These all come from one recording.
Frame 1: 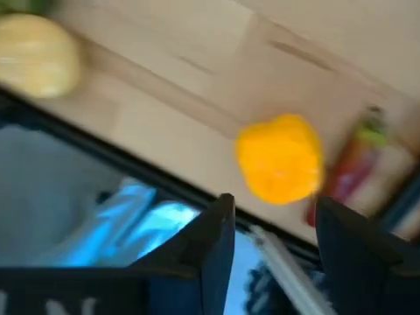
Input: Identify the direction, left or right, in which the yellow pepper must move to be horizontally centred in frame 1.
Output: Left.
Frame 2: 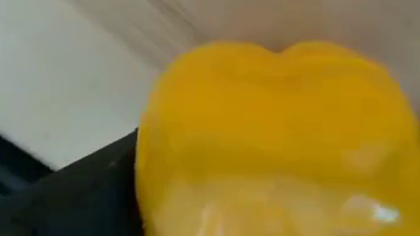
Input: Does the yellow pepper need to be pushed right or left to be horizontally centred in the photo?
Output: Left.
